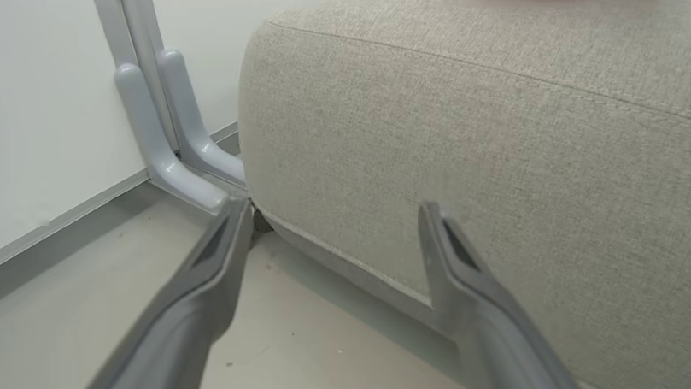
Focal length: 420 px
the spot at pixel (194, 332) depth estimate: 7.1 cm.
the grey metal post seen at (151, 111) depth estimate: 59.4 cm.
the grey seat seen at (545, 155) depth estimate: 27.0 cm.
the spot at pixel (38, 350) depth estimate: 46.6 cm.
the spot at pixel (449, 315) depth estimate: 8.7 cm.
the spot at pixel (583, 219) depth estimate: 26.6 cm.
